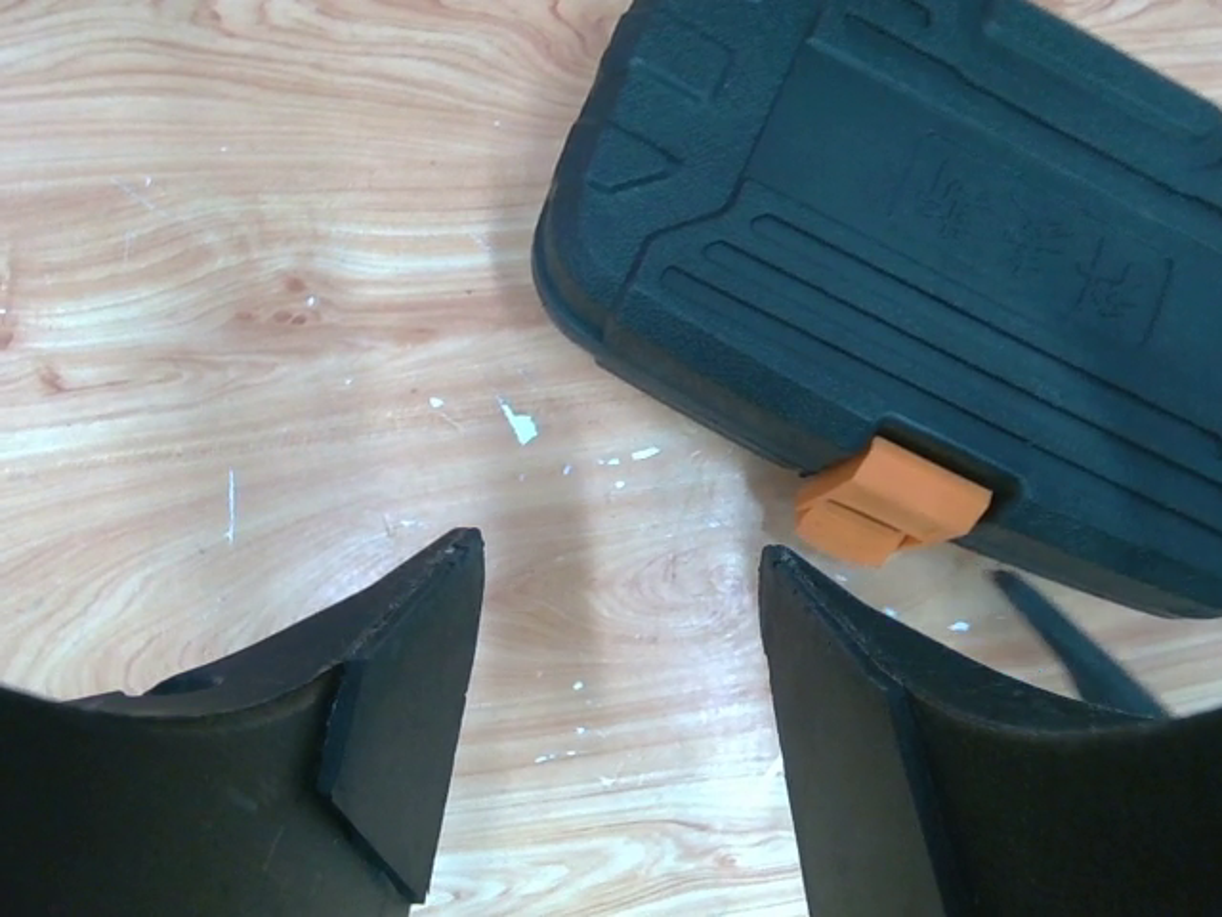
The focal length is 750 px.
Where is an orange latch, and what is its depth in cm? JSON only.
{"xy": [884, 501], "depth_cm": 20.3}
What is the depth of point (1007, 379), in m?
0.194
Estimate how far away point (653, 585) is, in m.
0.246
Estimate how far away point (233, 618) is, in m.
0.230
